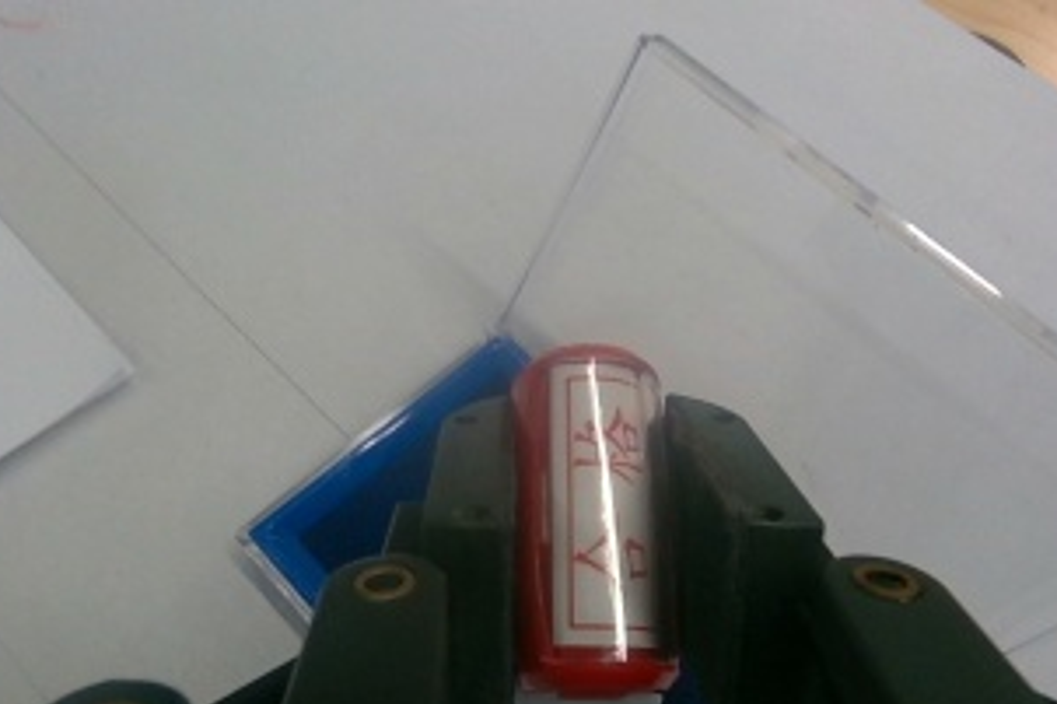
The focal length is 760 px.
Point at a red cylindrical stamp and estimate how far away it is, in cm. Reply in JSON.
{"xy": [596, 653], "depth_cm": 8.7}
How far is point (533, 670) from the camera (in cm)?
8.8
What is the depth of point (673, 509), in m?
0.10
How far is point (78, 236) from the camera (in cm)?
22.2
